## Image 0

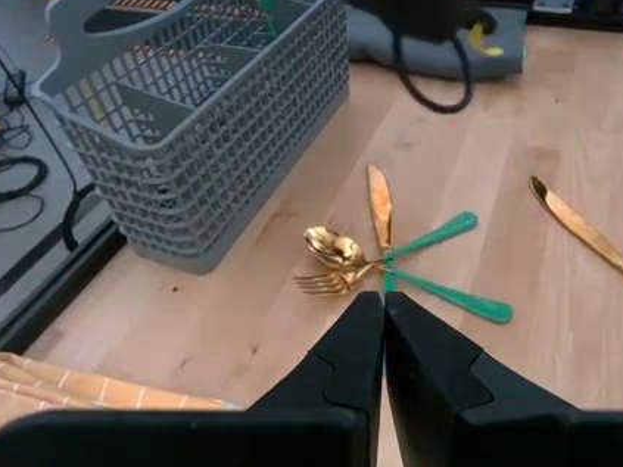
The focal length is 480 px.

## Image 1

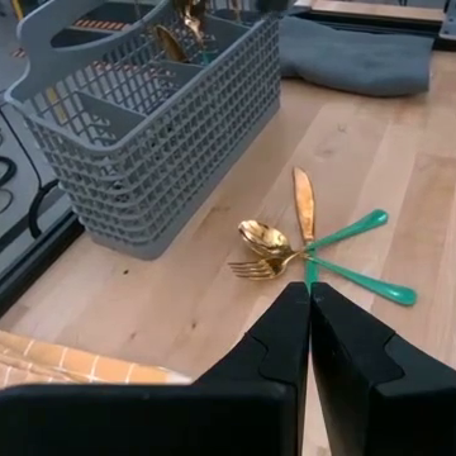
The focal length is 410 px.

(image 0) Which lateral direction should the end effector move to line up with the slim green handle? right
